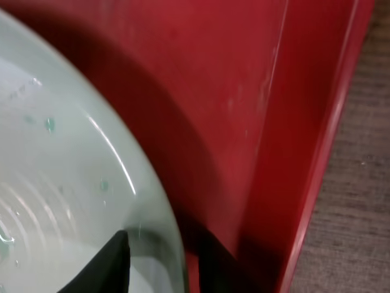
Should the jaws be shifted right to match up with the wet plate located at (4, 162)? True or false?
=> false
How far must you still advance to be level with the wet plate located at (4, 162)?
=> In the gripper's forward direction, the gap from the tips to the wet plate located at (4, 162) measures 1.1 centimeters.
